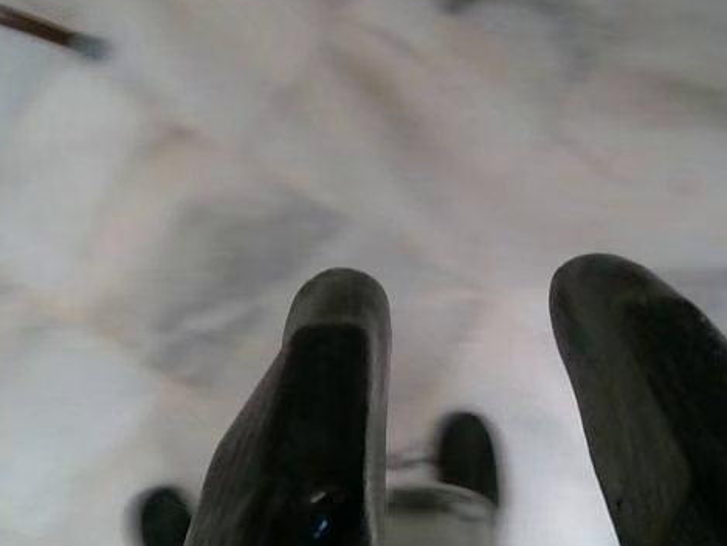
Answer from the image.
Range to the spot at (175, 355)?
It's 69.9 cm away.
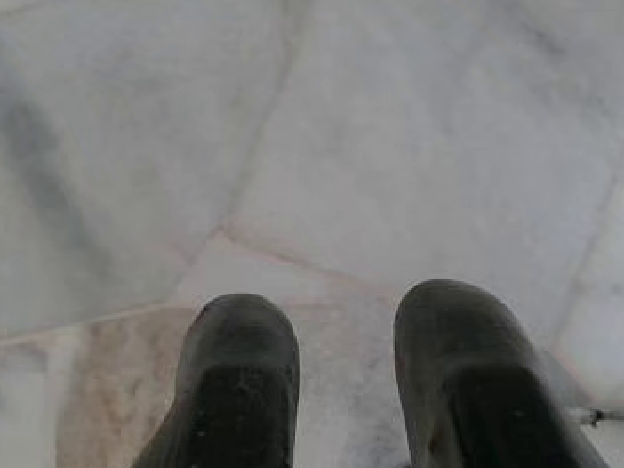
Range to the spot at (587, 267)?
It's 64.7 cm away.
